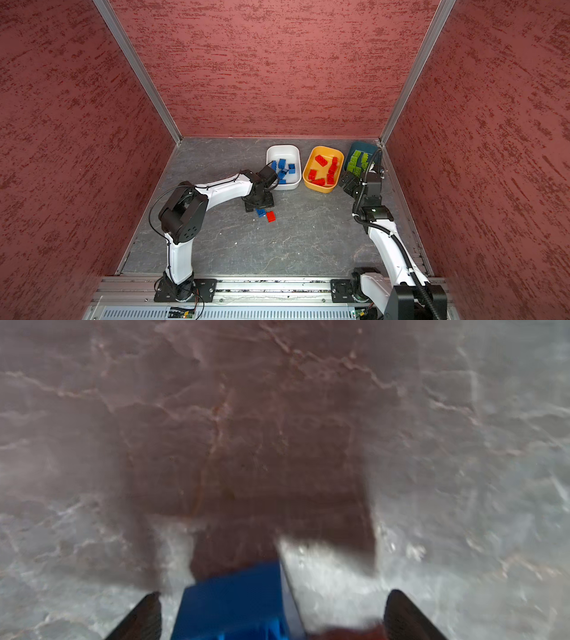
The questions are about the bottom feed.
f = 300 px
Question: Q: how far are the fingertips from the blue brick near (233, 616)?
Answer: 1.6 cm

